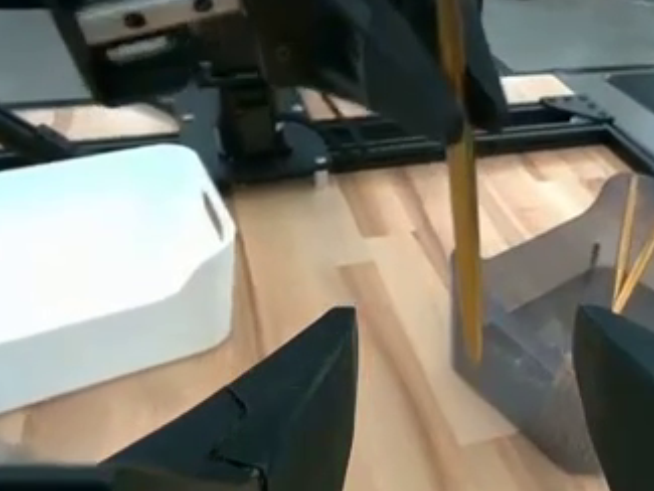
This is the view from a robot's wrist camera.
Weighing the spot at pixel (498,302) against the spot at pixel (642,67) for camera distance, the nearer is the spot at pixel (498,302).
The spot at pixel (556,260) appears at a camera distance of 45.6 cm.
Of the spot at pixel (594,407) and the spot at pixel (568,53), the one sitting further away is the spot at pixel (568,53).
Along the optical axis, the spot at pixel (308,176) is offset behind the spot at pixel (139,3) by 39.6 cm.
